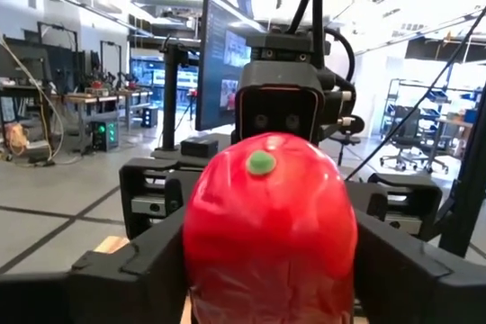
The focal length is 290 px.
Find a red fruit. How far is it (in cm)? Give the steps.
Pixel: (269, 229)
Edge pixels: (184, 228), (355, 228)
Size in the image = 355 − 184 = 171 px
Actual size ≈ 4.7 cm
Distance from the camera = focal length × actual size ÷ size in the image = 290 × 4.7 ÷ 171 = 8.0 cm
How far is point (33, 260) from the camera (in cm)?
197.0
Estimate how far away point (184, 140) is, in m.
1.089
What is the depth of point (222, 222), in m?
0.075
